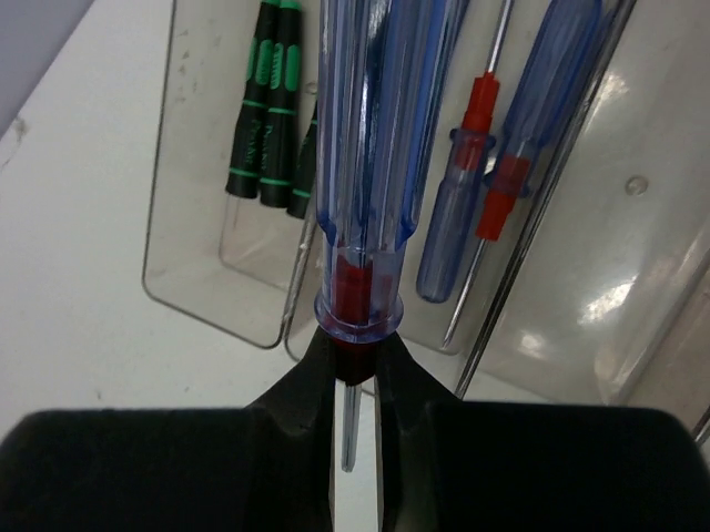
Q: What distance is the blue-and-red screwdriver at pixel [372, 145] from the camera at? Answer in centimeters. Answer in JSON.
A: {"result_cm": 9.1}
Q: Depth to point [530, 283], please. Answer in centimeters. Answer in JSON.
A: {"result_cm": 21.3}
Q: I need to know if point [541, 129] is closer than 10 cm to the camera. Answer in JSON.
A: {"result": false}
Q: Estimate the distance between the camera and point [290, 338]. Answer in centimeters. Answer in JSON.
A: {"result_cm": 20.2}
Q: Tell me how far into the scene point [195, 159] sits, measured from the camera. Answer in centimeters. Answer in JSON.
A: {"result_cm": 22.1}
Q: the depth at point [188, 324]? Answer in centimeters. Answer in JSON.
A: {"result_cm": 28.9}
